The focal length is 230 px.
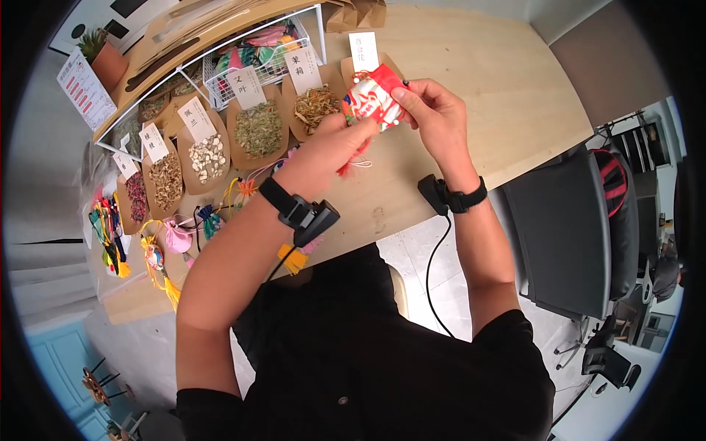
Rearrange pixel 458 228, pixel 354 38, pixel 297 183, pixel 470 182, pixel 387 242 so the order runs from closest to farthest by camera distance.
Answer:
pixel 297 183 → pixel 470 182 → pixel 458 228 → pixel 354 38 → pixel 387 242

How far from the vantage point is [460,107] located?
0.239 m

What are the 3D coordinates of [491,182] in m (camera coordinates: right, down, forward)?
(0.319, -0.065, 0.426)

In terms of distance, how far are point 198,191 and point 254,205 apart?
242mm

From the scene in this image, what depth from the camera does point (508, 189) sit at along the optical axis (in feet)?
3.224

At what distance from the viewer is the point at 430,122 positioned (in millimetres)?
250

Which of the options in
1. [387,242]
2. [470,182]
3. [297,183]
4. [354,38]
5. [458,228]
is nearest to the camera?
[297,183]

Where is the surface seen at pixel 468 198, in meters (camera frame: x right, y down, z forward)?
(0.166, -0.019, 0.282)

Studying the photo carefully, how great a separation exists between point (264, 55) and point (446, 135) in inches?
14.80

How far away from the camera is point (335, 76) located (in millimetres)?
393

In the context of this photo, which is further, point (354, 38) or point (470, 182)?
point (354, 38)

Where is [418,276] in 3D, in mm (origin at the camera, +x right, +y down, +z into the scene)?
(367, 336, 1110)

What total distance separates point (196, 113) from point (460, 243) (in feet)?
1.860

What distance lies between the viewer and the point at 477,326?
289mm

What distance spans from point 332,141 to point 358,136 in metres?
0.032

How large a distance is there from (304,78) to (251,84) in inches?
4.16

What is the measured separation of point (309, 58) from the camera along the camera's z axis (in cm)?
35.2

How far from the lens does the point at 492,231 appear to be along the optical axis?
28.8cm

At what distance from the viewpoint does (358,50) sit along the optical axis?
381mm

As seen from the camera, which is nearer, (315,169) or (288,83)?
(315,169)

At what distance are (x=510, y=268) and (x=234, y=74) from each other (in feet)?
1.927

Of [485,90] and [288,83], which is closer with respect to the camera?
[288,83]

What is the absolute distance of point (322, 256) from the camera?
0.398 meters
